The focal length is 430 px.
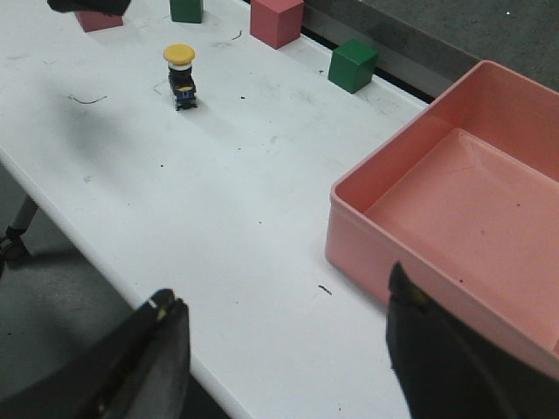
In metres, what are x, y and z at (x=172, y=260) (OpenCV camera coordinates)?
(-0.106, 0.062, 0.437)

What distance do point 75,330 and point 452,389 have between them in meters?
1.21

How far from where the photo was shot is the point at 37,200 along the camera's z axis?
0.48 metres

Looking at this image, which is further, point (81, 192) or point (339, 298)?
point (81, 192)

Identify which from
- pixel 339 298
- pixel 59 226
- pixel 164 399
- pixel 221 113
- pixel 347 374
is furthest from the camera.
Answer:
pixel 221 113

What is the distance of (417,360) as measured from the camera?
0.309ft

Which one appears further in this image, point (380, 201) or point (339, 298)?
point (380, 201)

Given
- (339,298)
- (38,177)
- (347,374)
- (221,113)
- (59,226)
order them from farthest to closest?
(221,113) → (38,177) → (59,226) → (339,298) → (347,374)

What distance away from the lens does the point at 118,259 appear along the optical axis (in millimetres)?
433

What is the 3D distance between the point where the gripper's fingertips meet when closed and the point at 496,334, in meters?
0.28

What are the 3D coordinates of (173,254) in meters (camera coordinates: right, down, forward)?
(-0.106, 0.056, 0.441)

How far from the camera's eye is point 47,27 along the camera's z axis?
26.28 inches

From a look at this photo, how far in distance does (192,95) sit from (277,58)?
0.17m

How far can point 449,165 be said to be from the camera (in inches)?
21.23

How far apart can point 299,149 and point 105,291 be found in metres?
0.86

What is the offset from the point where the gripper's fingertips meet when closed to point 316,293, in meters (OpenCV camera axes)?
(0.036, 0.061, 0.309)

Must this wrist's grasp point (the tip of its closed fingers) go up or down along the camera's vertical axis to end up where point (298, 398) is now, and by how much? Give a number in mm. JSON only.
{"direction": "down", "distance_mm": 136}

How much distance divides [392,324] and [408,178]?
0.43 m

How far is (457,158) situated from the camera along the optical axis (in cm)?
54.8

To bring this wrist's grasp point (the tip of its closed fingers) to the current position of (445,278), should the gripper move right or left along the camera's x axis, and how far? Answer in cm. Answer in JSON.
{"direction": "right", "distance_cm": 12.6}

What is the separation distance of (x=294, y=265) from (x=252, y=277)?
0.04 meters

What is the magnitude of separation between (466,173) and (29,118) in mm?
550

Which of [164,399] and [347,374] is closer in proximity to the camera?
[164,399]

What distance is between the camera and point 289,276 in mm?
435

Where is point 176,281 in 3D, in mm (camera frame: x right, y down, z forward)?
(-98, 81, 423)

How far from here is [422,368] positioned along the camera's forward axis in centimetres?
9.1

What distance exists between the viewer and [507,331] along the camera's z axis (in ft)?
1.04
